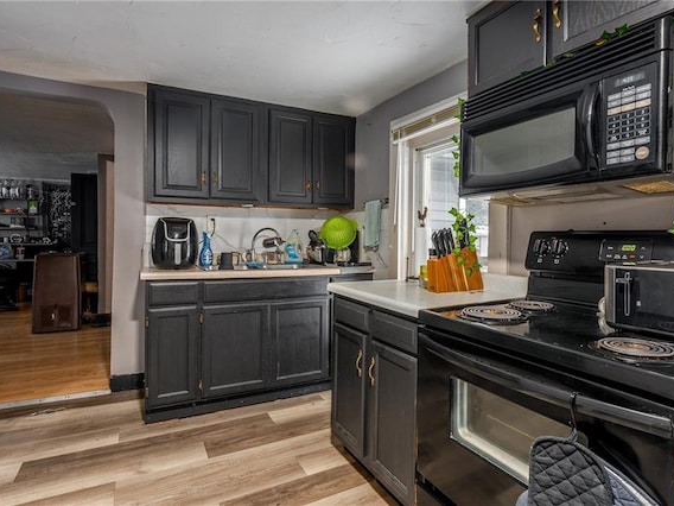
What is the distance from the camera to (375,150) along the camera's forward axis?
3.20 m

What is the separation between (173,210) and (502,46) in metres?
2.56

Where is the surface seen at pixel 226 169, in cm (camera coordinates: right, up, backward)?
(-86, 65, -304)

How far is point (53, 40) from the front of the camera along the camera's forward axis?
2182mm

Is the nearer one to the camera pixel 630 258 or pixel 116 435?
pixel 630 258

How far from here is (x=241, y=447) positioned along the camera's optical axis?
2.19 meters

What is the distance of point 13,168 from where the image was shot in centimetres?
648

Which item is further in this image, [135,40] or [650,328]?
[135,40]

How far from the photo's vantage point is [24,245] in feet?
23.6

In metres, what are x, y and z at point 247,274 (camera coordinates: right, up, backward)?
(-0.62, -0.15, -2.69)

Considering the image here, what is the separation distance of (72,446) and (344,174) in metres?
2.68

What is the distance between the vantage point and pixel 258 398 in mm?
2773

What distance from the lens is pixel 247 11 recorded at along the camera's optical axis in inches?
73.0

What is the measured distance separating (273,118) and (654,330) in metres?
2.86

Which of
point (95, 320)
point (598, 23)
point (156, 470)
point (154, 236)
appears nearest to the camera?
point (598, 23)

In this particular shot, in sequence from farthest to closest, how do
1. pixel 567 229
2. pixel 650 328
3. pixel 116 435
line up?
1. pixel 116 435
2. pixel 567 229
3. pixel 650 328

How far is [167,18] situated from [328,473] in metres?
2.38

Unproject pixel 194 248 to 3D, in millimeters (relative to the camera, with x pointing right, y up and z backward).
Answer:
(-1033, 30, -2829)

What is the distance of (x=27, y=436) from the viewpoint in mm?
2302

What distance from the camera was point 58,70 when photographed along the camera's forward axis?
2609mm

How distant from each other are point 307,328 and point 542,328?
76.5 inches

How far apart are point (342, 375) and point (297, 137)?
2.07 meters

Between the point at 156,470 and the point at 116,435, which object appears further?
the point at 116,435
